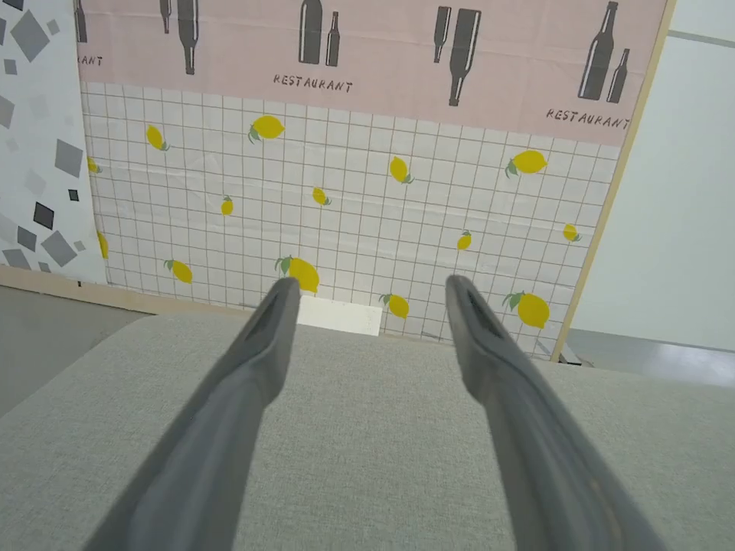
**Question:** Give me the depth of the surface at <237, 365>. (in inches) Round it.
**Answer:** Approximately 3 inches.

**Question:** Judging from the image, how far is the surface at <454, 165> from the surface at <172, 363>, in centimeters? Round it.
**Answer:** Approximately 69 centimeters.

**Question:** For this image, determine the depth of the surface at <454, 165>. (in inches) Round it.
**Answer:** Approximately 33 inches.

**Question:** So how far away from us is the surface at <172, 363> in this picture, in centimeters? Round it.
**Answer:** Approximately 39 centimeters.

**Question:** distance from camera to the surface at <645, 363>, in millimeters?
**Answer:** Approximately 1181 millimeters.

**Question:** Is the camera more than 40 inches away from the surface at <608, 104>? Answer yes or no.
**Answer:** No.

